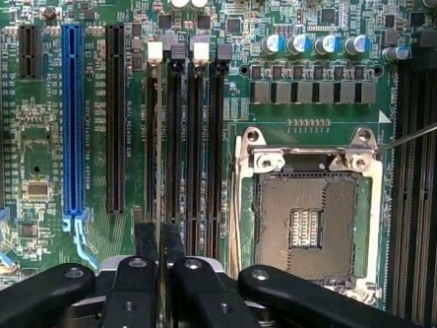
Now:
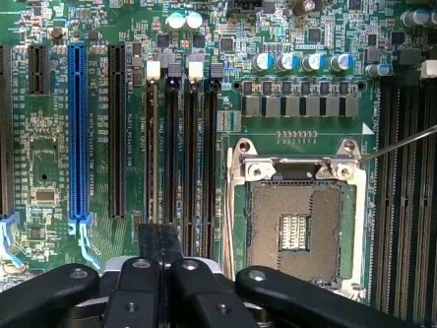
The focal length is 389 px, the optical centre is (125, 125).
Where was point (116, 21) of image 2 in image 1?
out of view
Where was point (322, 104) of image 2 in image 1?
[336, 90]
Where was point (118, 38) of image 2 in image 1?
[116, 19]
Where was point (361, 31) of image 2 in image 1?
[378, 11]
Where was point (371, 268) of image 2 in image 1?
[387, 266]
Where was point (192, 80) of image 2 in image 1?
[197, 63]
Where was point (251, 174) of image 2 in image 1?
[260, 166]
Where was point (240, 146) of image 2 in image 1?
[248, 135]
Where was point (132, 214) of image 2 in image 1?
[131, 209]
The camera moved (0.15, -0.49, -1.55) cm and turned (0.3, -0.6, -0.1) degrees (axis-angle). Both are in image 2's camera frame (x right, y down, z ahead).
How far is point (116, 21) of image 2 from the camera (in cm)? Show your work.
Same point in image 1: out of view, so can't triangulate
Depth by eye ~ 20.1 cm
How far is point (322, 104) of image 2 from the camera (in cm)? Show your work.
Same point in image 1: (336, 90)
Lens distortion: small
Without the rotation = (336, 90) rotated by (-0.3, 0.6, 0.1) degrees = (341, 92)
Parallax in x = 341 - 322 = 19 px
Pixels from centre = 341 - 125 = 216 px
Depth = (focal length * move right - pixels from centre * move ahead) / parallax = (389 * 0.15 - 216 * (-1.55)) / 19 = (58.35 - (-334.8)) / 19 = 393.15 / 19 = 20.7 cm
